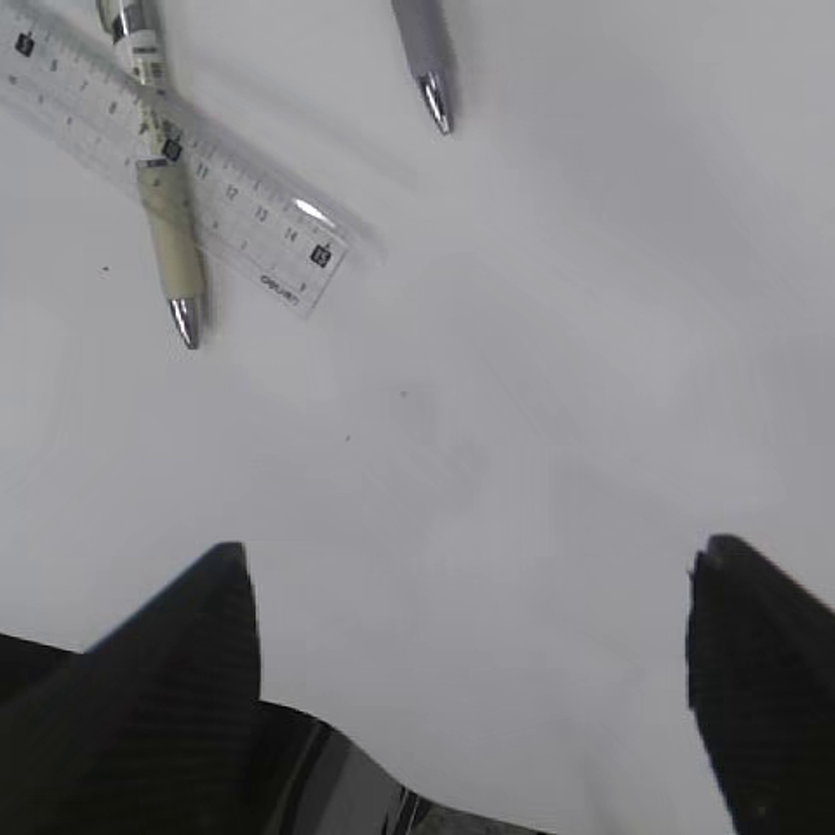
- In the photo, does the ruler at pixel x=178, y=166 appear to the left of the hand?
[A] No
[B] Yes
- [B]
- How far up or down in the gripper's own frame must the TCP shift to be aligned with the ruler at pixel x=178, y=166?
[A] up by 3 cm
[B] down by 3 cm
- [A]
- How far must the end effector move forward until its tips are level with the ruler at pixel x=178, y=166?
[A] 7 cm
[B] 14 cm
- [B]
